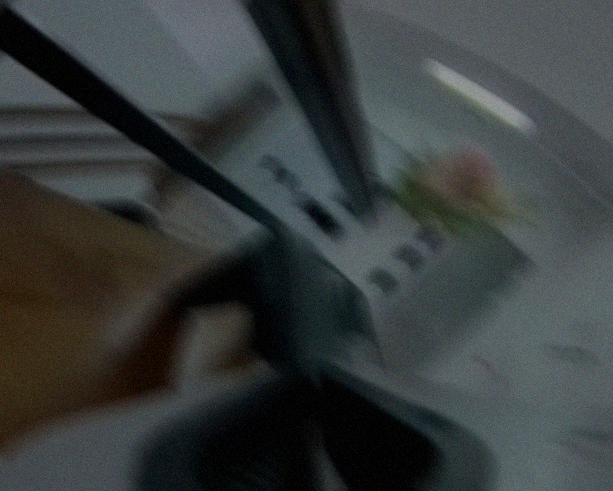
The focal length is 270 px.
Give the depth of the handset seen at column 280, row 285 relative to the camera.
It's 0.13 m away.
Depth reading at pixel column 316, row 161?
Pixel column 316, row 161 sits about 3.80 m away.
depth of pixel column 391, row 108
I'd estimate 3.48 m.
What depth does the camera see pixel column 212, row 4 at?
I'd estimate 2.62 m.
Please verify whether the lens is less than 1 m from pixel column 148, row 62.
no
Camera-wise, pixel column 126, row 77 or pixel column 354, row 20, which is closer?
Pixel column 126, row 77, by the look of it.
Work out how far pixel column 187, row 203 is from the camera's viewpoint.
Roughly 2.79 m from the viewpoint.
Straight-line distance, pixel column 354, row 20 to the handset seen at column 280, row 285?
Close to 2.62 m.
